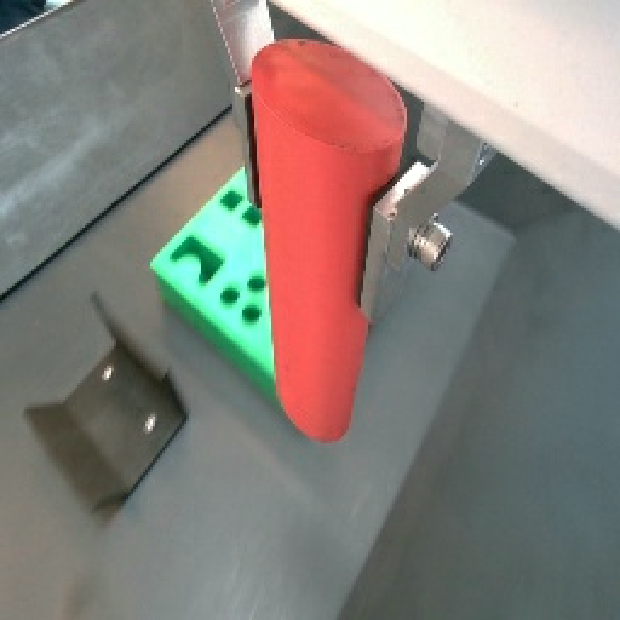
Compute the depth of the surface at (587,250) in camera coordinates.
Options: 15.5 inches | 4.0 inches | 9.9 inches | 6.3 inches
15.5 inches
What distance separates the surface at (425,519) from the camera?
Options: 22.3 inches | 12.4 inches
12.4 inches
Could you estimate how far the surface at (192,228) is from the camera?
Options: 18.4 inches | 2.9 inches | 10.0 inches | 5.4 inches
18.4 inches
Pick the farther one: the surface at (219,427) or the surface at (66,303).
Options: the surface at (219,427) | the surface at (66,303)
the surface at (66,303)
